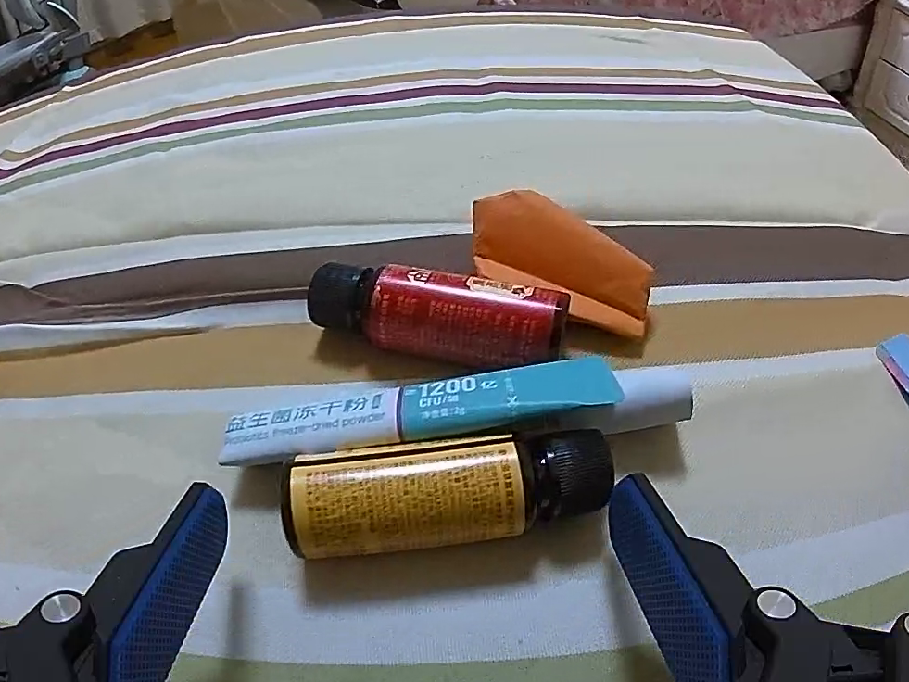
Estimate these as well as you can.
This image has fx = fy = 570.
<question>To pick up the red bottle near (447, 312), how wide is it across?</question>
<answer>Around 2.3 centimeters.</answer>
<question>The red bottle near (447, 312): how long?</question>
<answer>Around 7.1 centimeters.</answer>
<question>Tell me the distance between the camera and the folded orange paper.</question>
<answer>Around 16.3 centimeters.</answer>
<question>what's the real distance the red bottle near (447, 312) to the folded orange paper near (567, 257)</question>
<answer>Around 4.4 centimeters.</answer>
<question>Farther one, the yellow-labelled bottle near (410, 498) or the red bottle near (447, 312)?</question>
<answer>The red bottle.</answer>
